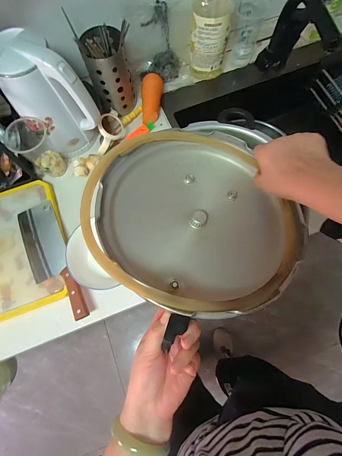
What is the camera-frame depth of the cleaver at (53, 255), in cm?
53.8
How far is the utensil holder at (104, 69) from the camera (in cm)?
59.5
